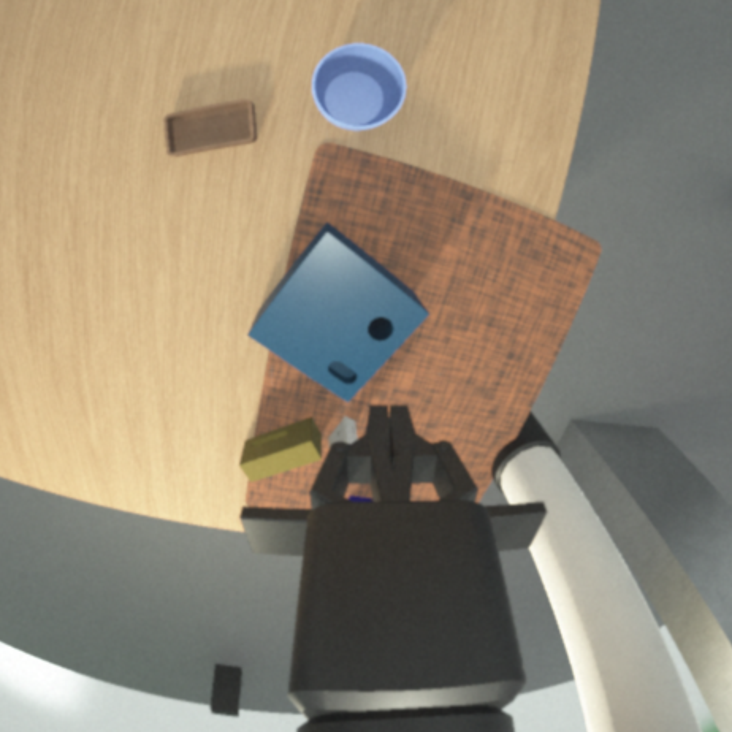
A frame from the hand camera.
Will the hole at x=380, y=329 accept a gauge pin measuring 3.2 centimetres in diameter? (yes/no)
no
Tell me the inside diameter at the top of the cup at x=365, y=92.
6.1 centimetres
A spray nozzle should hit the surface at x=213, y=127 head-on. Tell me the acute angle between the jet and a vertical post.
0 deg
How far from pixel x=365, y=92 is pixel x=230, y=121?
11.2 centimetres
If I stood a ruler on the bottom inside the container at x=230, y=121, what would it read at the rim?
1.4 centimetres
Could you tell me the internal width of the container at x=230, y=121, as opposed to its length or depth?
3.1 centimetres
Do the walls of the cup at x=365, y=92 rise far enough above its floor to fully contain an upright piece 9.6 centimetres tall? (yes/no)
no
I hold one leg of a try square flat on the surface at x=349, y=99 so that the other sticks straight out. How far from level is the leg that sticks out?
90 deg
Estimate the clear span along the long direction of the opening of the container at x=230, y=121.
6.9 centimetres
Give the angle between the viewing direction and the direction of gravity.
28 deg
